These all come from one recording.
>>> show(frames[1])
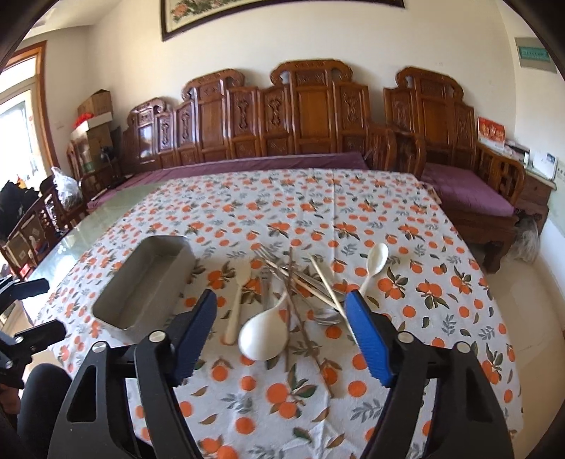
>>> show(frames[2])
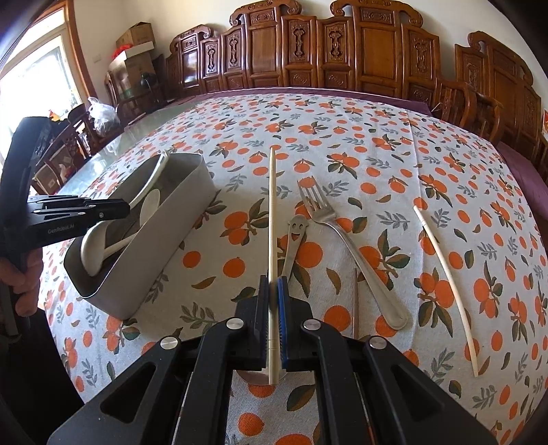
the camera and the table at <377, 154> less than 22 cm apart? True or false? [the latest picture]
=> False.
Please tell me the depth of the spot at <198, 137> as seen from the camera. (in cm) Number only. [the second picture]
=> 41.3
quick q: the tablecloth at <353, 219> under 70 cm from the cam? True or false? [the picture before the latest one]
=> True.
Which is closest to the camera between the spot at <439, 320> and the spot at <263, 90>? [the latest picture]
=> spot at <439, 320>
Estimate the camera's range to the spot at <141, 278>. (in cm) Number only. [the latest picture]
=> 17.2
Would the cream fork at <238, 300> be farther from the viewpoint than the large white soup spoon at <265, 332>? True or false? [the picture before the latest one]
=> True.
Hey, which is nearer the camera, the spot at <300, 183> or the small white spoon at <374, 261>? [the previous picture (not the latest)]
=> small white spoon at <374, 261>
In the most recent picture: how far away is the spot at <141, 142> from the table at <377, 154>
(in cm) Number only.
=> 62.0
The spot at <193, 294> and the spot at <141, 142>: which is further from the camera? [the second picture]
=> spot at <141, 142>
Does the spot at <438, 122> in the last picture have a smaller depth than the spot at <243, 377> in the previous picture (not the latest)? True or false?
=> False.
